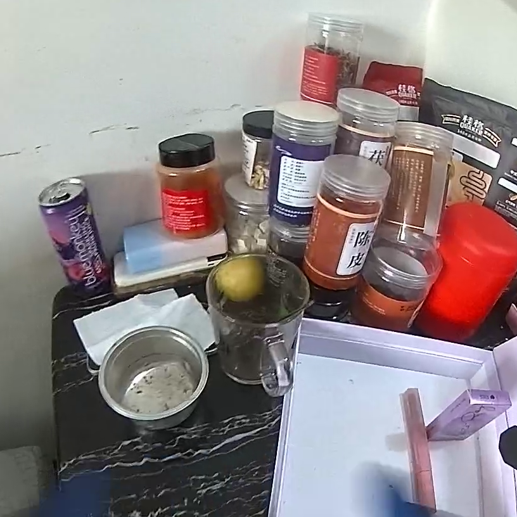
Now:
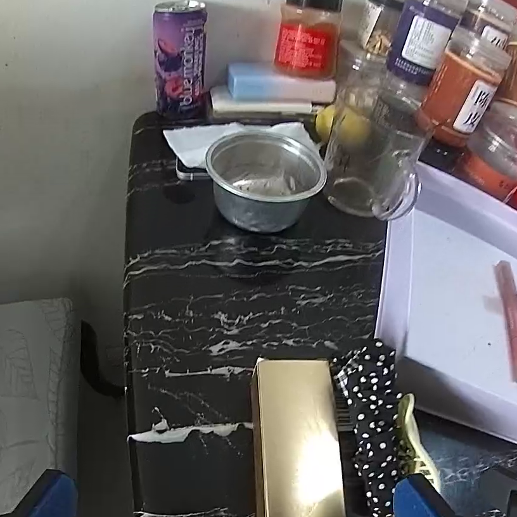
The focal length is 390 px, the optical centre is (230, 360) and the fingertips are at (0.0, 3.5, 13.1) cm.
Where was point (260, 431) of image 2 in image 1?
out of view
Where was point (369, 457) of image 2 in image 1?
out of view
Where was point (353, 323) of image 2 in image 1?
[250, 502]
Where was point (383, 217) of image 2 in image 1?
[270, 393]
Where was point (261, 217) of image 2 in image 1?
[157, 423]
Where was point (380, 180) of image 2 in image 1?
[262, 355]
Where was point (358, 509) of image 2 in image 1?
out of view
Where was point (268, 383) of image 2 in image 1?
out of view
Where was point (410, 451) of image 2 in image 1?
out of view
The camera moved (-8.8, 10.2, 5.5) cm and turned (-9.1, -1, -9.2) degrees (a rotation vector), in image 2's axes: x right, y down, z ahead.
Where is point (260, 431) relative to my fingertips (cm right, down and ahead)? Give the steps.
Same point in image 1: out of view, so can't triangulate
Depth by eye: about 21.2 cm
Right of the camera = (x - centre x) * depth / focal length = (260 - 230) * 21.2 / 390 = 1.6 cm
Down from the camera = (y - centre y) * depth / focal length = (431 - 360) * 21.2 / 390 = 3.9 cm
Offset = (right, down, depth) - fingertips = (1.6, 3.9, 21.2) - (0.0, 3.5, 13.1) = (1.6, 0.4, 8.1) cm
Between the fingers? no
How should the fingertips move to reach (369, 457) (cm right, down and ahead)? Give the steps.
Same point in image 1: out of view, so can't triangulate
Depth by eye: about 19.2 cm
Right of the camera: about 7.3 cm
Down from the camera: about 5.1 cm
Offset = (right, down, depth) - fingertips = (7.3, 5.1, 19.2) - (0.0, 3.5, 13.1) = (7.3, 1.6, 6.1) cm
Between the fingers? no
